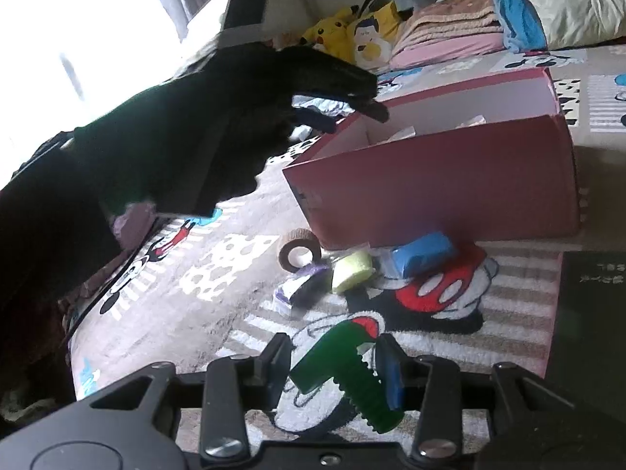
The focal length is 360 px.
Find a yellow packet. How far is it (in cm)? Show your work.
Position in the image: (353, 272)
Endpoints: (332, 280), (372, 260)
Apparent size = sqrt((372 - 332)^2 + (280 - 260)^2) = 45 px
Actual size: about 4.2 cm
Distance = focal length * actual size / apparent size = 360 * 4.2 / 45 = 33.6 cm
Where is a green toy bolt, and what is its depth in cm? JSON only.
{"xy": [346, 373], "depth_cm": 12.0}
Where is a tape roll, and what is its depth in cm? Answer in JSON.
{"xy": [299, 251], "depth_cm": 39.6}
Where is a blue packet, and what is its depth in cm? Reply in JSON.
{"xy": [422, 248], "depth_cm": 30.2}
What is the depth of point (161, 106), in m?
0.19
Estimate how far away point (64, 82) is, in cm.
109.0
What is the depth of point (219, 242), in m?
0.58
